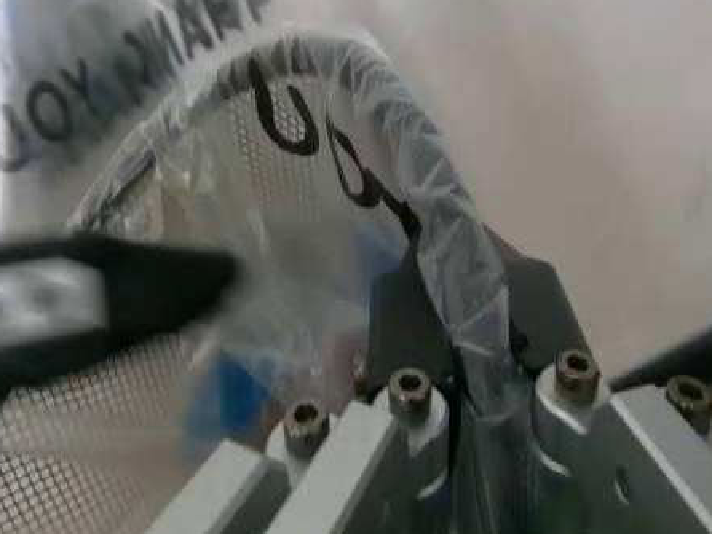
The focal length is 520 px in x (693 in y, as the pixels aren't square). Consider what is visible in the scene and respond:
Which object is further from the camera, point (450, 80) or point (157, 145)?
point (450, 80)

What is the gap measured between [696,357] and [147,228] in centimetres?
49.1

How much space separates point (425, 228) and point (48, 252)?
118 mm

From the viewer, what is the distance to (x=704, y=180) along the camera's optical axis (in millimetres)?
407

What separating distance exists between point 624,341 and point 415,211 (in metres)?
0.431

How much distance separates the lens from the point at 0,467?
197mm

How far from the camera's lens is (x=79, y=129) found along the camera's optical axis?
1.194 ft

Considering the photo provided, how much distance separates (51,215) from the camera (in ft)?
1.156

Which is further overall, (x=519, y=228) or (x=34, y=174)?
(x=519, y=228)

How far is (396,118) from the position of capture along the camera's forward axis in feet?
0.406

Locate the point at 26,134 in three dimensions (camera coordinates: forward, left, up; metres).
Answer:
(0.338, 0.207, 0.063)

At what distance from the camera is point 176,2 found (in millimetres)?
344

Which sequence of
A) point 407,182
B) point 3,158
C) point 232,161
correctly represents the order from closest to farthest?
point 407,182
point 232,161
point 3,158

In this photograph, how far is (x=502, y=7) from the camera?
366mm

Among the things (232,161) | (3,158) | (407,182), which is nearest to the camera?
(407,182)

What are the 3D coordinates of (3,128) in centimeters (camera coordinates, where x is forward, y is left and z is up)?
(33.2, 21.6, 6.4)

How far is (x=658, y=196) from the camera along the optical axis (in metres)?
0.415

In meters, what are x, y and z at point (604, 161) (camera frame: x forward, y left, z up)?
(0.406, -0.202, 0.064)

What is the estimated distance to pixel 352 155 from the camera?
0.150 m

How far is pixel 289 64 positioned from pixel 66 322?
87mm

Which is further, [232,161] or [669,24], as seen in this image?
[669,24]

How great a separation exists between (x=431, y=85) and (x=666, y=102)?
18.5cm

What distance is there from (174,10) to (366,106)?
26.5 cm
